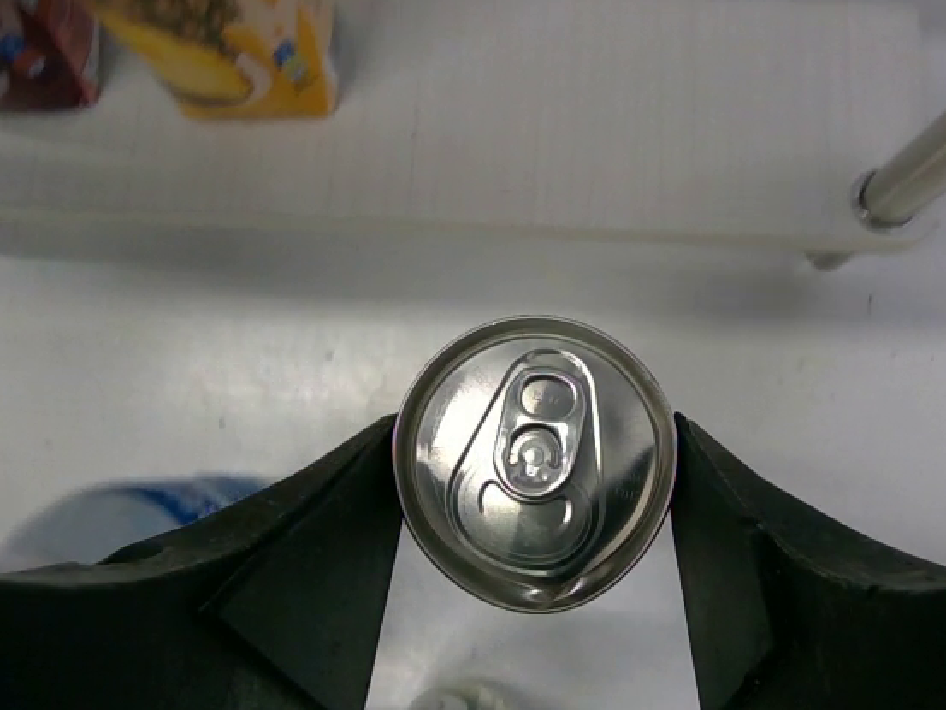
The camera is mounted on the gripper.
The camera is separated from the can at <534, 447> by 0.13 meters.
